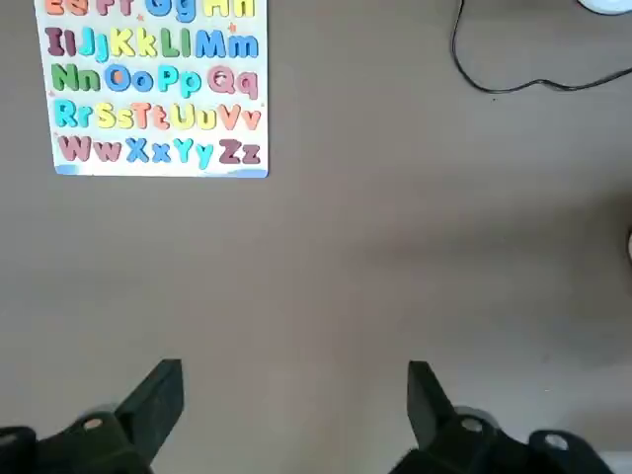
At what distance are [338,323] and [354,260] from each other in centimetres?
10.2

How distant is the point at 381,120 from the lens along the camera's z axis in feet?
1.68

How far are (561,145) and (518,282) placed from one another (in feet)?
0.66

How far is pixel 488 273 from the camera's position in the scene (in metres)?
0.56

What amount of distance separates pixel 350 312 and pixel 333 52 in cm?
36.2

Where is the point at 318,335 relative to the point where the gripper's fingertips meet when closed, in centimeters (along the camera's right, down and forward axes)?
(0.9, 9.1, 43.0)

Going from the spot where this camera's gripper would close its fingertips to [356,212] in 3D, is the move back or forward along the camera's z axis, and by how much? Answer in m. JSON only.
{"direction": "forward", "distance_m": 0.385}

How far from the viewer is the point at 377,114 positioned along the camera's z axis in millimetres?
511

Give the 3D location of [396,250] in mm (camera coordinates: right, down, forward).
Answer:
(113, 11, 553)

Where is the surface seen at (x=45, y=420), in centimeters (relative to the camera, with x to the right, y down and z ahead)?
(-45.0, 29.5, 62.9)

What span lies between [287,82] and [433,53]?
192 millimetres

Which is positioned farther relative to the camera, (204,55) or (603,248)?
(603,248)

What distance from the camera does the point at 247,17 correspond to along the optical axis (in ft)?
1.58

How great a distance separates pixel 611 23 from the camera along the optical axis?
1.578 feet

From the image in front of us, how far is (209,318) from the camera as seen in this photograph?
0.58 m

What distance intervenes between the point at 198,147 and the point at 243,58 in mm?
130

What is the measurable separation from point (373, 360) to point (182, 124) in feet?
1.45

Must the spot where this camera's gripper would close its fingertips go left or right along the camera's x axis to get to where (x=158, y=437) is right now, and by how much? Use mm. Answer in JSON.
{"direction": "left", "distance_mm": 41}

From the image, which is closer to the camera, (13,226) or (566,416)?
(13,226)

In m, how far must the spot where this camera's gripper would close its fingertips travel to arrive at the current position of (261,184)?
0.41

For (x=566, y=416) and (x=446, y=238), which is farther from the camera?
(x=566, y=416)

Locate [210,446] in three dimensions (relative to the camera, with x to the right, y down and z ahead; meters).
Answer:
(-0.179, 0.342, 0.636)

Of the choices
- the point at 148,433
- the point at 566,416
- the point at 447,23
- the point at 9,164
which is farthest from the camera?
the point at 566,416

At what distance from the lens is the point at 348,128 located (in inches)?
20.30

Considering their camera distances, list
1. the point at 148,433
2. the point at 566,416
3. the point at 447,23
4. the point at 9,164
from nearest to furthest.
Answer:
1. the point at 148,433
2. the point at 447,23
3. the point at 9,164
4. the point at 566,416

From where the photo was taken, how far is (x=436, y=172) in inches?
20.74

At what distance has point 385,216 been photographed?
54.2 cm
